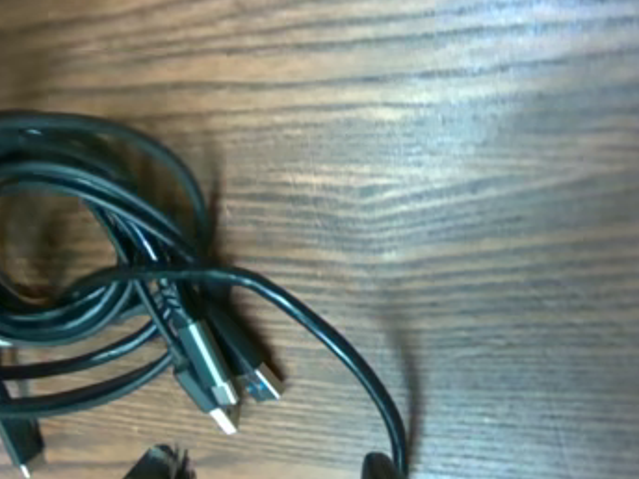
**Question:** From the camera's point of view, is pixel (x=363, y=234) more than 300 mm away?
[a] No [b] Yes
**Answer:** [a]

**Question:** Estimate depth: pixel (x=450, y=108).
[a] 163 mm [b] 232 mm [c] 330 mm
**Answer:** [a]

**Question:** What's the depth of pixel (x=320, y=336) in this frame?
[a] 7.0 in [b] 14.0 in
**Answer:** [a]

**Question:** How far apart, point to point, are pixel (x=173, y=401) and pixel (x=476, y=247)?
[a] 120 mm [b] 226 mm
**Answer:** [a]

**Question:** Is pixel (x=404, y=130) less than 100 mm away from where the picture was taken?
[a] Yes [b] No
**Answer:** [b]

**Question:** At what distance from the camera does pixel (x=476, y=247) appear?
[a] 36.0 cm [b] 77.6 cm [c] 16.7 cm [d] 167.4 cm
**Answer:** [c]

